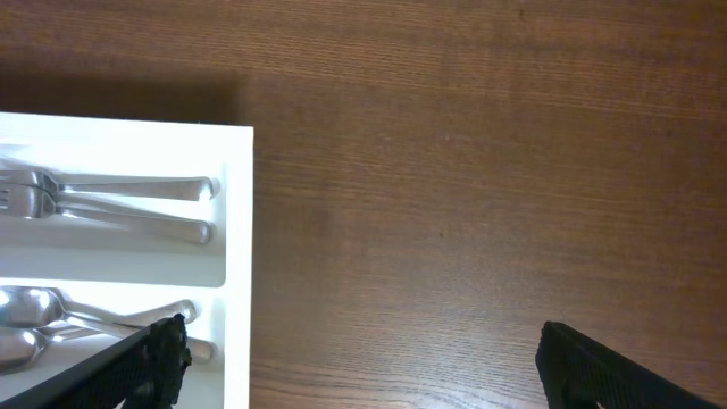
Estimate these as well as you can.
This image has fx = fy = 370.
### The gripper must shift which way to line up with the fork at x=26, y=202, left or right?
Hmm, left.

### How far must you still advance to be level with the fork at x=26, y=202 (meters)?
Looks like 0.195 m.

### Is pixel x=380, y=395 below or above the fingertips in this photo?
Pixel x=380, y=395 appears below the fingertips in the photo.

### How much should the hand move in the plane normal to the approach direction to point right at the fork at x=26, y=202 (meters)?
The alignment correction needed for the fork at x=26, y=202 in the gripper's own frame is 0.272 m left and 0.051 m down.

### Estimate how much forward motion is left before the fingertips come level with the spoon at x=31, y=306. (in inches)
Around 6.4 in to go.

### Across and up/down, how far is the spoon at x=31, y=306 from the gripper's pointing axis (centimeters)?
The gripper should go 27.1 cm left and 13.0 cm down.

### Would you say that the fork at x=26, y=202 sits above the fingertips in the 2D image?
Yes.

